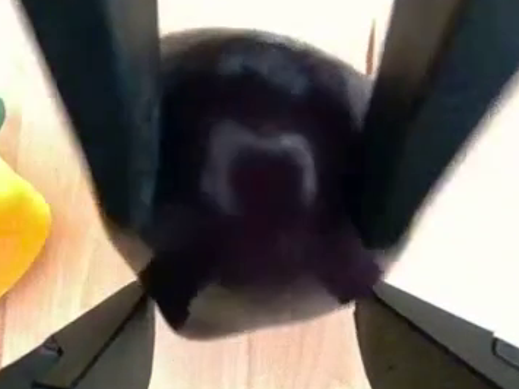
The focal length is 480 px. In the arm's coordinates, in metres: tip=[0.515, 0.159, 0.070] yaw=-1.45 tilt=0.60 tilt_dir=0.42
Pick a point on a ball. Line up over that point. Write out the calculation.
Ball: pixel (250, 177)
Where the gripper would land: (263, 301)
Error right in the picture ≈ 0.002 m
Error up in the picture ≈ 0.019 m
Picture right, in the arm's axes = (cos(yaw), sin(yaw)) = (cos(-1.45), sin(-1.45)) = (0.121, -0.993)
Picture up, in the arm's axes = (-sin(yaw), cos(yaw)) = (0.993, 0.121)
Move = error right · picture right + error up · picture up = 0.002 · (0.121, -0.993) + 0.019 · (0.993, 0.121) = (0.019, 0.000) m
New position = tip + move = (0.515, 0.159) + (0.019, 0.000) = (0.534, 0.159) m
Length of the move = √(0.019² + 0.000²) = 0.019 m
Lined up before the move (within 0.02 m)? 0.019 < 0.02, so yes
